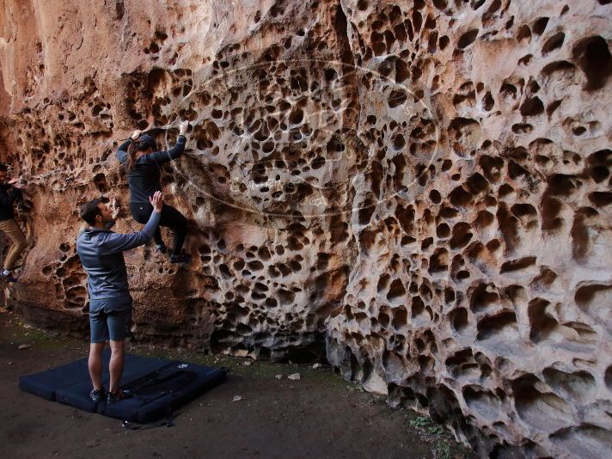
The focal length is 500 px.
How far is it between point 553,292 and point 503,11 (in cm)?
142

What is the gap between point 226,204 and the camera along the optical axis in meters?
4.40

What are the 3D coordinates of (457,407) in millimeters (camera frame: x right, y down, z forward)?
(890, 1047, 2938)

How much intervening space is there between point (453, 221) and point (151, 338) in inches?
128

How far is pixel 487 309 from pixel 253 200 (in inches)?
84.0

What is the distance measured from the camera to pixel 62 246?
5.33 metres

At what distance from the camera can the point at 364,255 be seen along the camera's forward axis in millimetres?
3710

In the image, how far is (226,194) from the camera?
4.37 meters

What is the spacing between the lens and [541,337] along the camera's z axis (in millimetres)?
2522

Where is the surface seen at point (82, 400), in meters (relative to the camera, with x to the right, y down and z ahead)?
(-1.57, 1.21, 3.51)

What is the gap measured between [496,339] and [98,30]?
178 inches

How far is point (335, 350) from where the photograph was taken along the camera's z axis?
3.93 metres

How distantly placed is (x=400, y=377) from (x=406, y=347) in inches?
8.7

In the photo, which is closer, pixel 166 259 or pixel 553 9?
pixel 553 9

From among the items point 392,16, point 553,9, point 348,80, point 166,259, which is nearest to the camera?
point 553,9

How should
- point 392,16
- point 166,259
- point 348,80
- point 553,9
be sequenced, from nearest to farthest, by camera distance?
point 553,9 → point 392,16 → point 348,80 → point 166,259

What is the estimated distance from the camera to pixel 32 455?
301 centimetres

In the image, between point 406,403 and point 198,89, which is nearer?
point 406,403

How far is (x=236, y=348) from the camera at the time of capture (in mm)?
4550

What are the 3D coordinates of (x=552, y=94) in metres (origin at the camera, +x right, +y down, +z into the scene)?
(1.14, -0.63, 2.32)

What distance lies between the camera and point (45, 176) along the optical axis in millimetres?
5534

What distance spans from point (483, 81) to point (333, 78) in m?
1.45

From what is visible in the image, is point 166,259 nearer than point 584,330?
No
